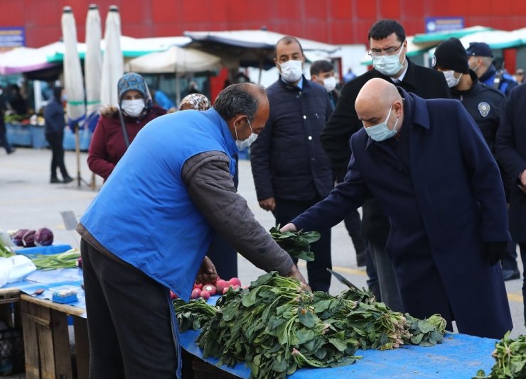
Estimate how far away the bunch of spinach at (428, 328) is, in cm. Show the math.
Edges: (408, 330), (446, 330)
Actual size ~ 16.4 cm
Apparent size = 446 - 408 = 38 px
Focal length ~ 870 px
Depth = focal length * actual size / apparent size = 870 * 16.4 / 38 = 375.5 cm
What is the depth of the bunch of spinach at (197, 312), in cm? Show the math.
Edges: (174, 310), (217, 310)
Actual size ~ 21.5 cm
Apparent size = 217 - 174 = 43 px
Depth = focal length * actual size / apparent size = 870 * 21.5 / 43 = 435.0 cm
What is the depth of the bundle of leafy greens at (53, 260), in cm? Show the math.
Edges: (33, 262), (80, 256)
Actual size ~ 35.5 cm
Apparent size = sqrt((80 - 33)**2 + (262 - 256)**2) = 47 px
Depth = focal length * actual size / apparent size = 870 * 35.5 / 47 = 657.1 cm
